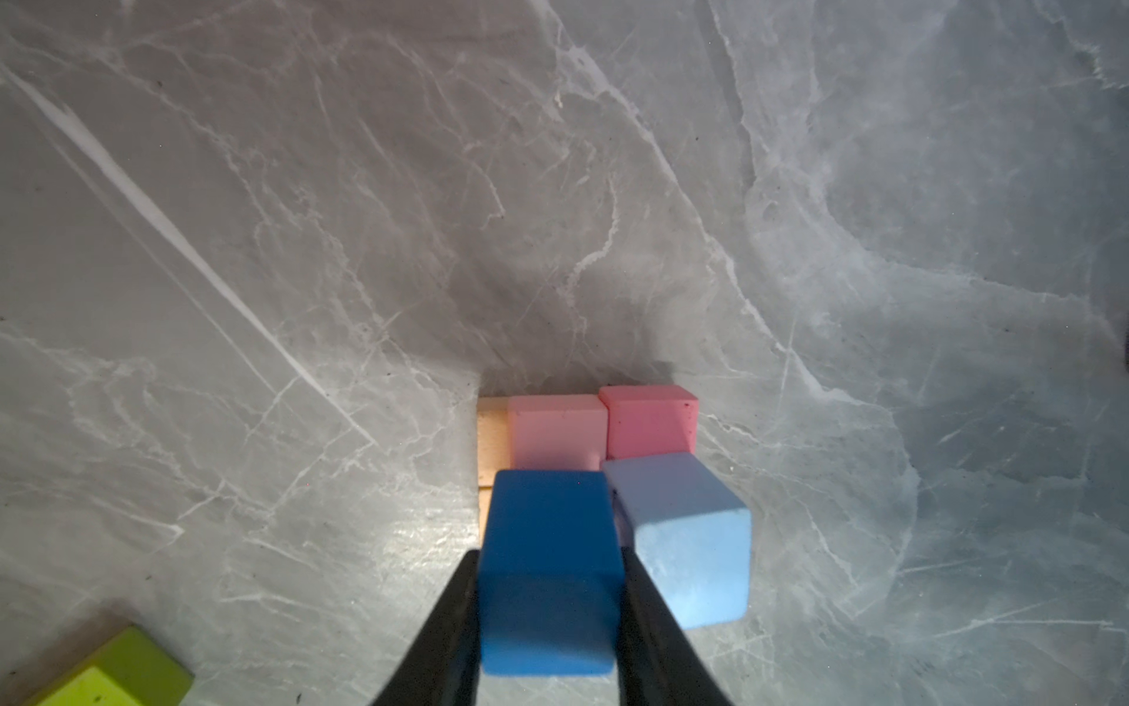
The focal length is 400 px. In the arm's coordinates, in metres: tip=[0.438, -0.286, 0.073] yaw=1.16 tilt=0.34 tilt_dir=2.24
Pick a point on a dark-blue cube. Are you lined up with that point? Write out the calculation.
Dark-blue cube: at (549, 611)
Where the gripper would land: (547, 575)
Gap right in the image ~ -0.002 m
Gap up in the image ~ 0.002 m
Image right, in the arm's axes = (cos(yaw), sin(yaw)) = (cos(1.16), sin(1.16)) = (0.399, 0.917)
Image up, in the arm's axes = (-sin(yaw), cos(yaw)) = (-0.917, 0.399)
Move = gap right * image right + gap up * image up = -0.002 * (0.399, 0.917) + 0.002 * (-0.917, 0.399) = (-0.003, -0.001) m
Goal = tip + move = (0.438, -0.286) + (-0.003, -0.001) = (0.435, -0.287) m
Length of the move = sqrt((-0.003)**2 + (-0.001)**2) = 0.003 m
Lined up (within 0.02 m)? 0.003 < 0.02, so yes
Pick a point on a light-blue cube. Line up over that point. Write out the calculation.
Light-blue cube: at (684, 538)
Where the gripper would land: (547, 575)
Gap right in the image ~ 0.032 m
Gap up in the image ~ 0.007 m
Image right, in the arm's axes = (cos(yaw), sin(yaw)) = (cos(1.16), sin(1.16)) = (0.399, 0.917)
Image up, in the arm's axes = (-sin(yaw), cos(yaw)) = (-0.917, 0.399)
Move = gap right * image right + gap up * image up = 0.032 * (0.399, 0.917) + 0.007 * (-0.917, 0.399) = (0.006, 0.032) m
Goal = tip + move = (0.438, -0.286) + (0.006, 0.032) = (0.444, -0.254) m
Length of the move = sqrt(0.006**2 + 0.032**2) = 0.033 m
Lined up already (within 0.02 m)? 0.033 >= 0.02, so no
